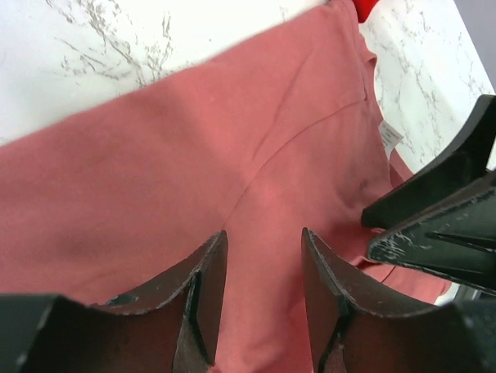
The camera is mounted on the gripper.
### Which side of the image is free of the white tag seen at [391, 137], left or right?
A. right B. left
B

### Because of the white tag seen at [391, 137], which side of the frame is the safe lane, left or right?
A. left B. right
A

